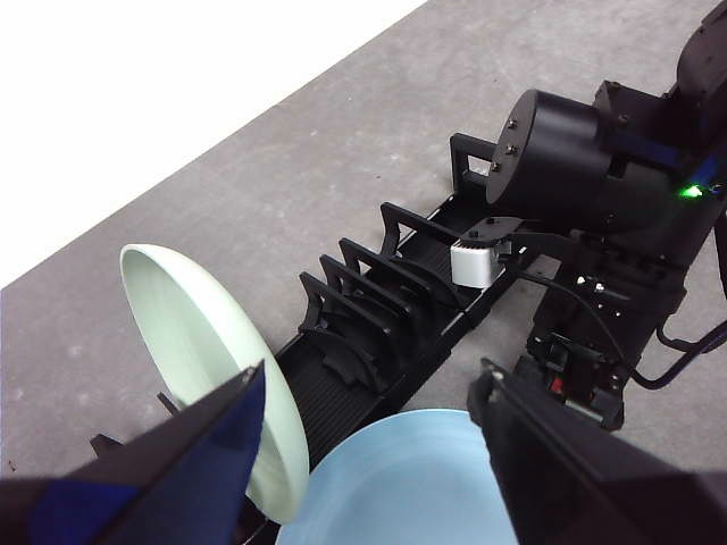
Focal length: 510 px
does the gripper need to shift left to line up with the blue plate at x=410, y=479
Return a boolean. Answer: false
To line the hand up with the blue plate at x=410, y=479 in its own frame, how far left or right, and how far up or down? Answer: right: 1.1 inches / down: 7.8 inches
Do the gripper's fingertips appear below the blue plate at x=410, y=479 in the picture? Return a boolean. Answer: false
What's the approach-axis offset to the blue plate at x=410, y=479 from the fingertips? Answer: 7.2 inches
